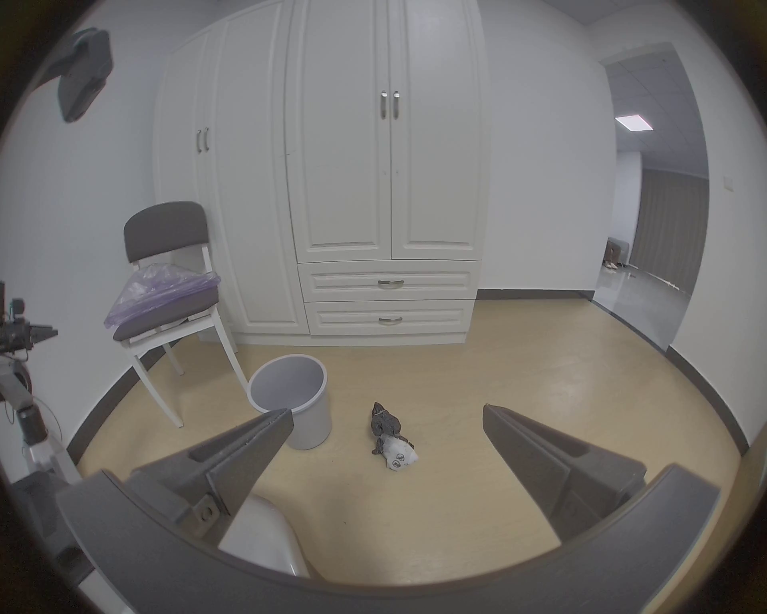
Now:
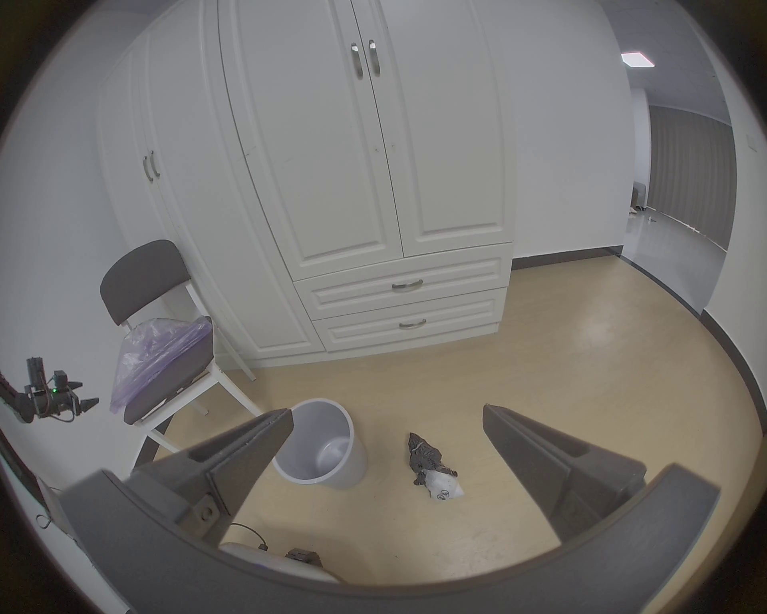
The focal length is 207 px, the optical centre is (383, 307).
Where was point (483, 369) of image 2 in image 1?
[447, 368]
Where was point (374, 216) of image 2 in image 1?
[373, 222]
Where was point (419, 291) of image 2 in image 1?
[399, 290]
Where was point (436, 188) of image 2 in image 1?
[424, 208]
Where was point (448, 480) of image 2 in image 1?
[404, 446]
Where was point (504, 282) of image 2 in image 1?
[472, 295]
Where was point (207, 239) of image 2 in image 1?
[234, 212]
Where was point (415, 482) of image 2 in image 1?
[373, 452]
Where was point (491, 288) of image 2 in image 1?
[460, 299]
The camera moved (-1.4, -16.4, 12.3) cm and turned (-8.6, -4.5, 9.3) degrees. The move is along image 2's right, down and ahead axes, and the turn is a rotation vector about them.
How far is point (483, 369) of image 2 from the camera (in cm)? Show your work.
In image 1: (447, 368)
Lens distortion: too large to triangulate
Depth ≈ 76.9 cm
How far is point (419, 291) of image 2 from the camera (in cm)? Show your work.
In image 1: (399, 290)
Lens distortion: small
Without the rotation = (399, 290) rotated by (8.6, 4.5, -9.3) degrees = (410, 254)
Shift in y = 254 − 291 = -37 px
Pixels from centre = 254 − 307 = -53 px
Depth = (focal length × move down − pixels from centre × move ahead) ÷ shift = (207 × (-16.4) − (-53) × 12.3) ÷ (-37) = (-3394.8 − (-651.9)) ÷ (-37) = -2742.9 ÷ (-37) = 74.1 cm
